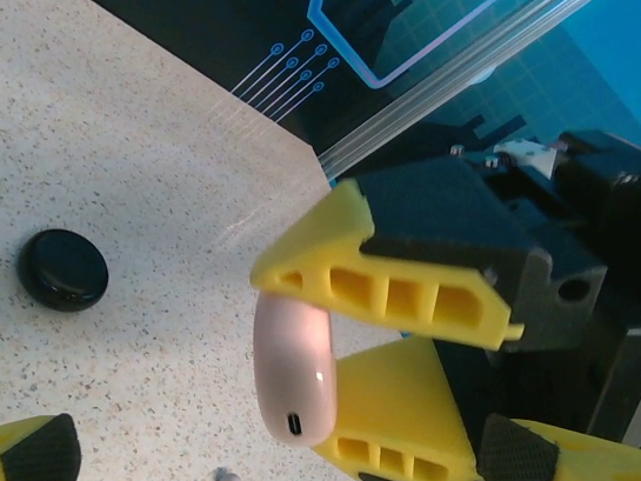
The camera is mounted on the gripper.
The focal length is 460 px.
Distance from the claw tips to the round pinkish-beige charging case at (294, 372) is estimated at 2.4 cm.
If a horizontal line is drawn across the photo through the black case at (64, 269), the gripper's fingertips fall below it.
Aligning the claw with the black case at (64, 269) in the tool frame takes 11.7 cm to the left and 3.6 cm down.
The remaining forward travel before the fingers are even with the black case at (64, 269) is 14.9 cm.
